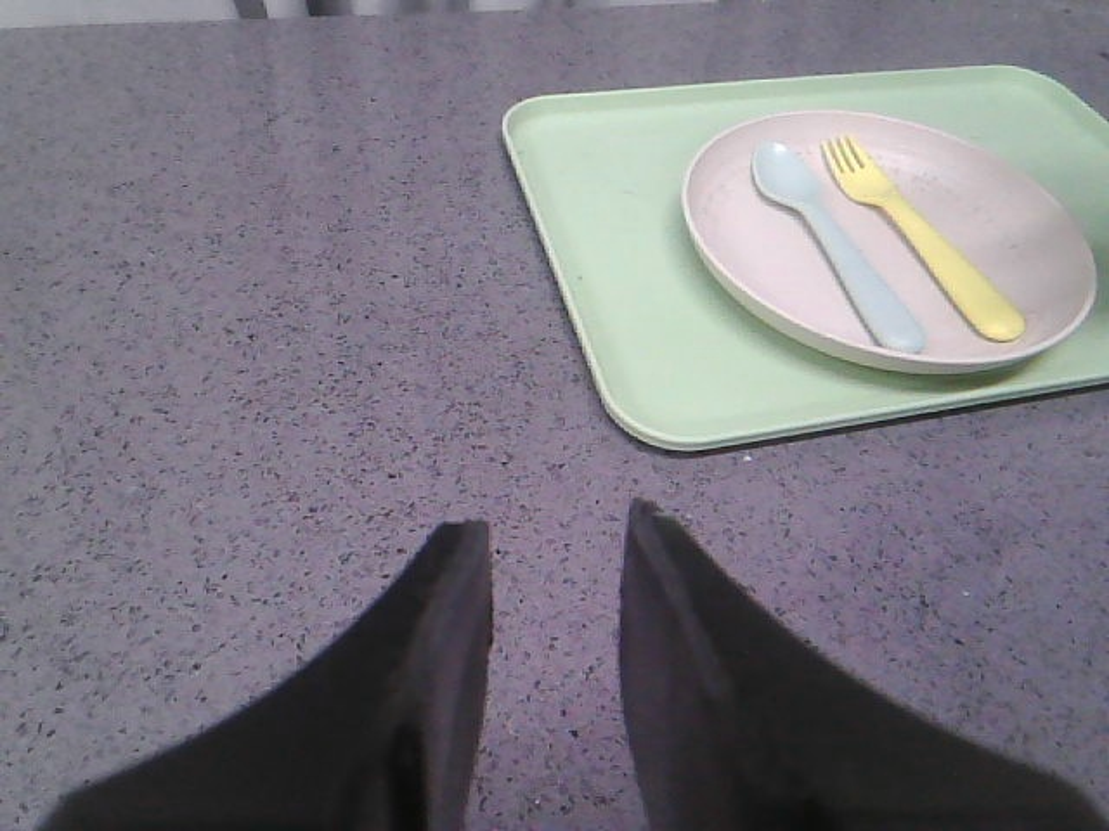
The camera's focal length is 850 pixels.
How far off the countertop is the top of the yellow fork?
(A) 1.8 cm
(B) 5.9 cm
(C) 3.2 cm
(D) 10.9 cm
(A) 1.8 cm
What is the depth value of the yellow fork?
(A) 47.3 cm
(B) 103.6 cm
(A) 47.3 cm
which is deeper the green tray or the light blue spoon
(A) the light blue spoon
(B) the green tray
(A) the light blue spoon
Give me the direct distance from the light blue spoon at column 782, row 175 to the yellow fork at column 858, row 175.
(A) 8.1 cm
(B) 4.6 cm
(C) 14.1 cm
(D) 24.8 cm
(B) 4.6 cm
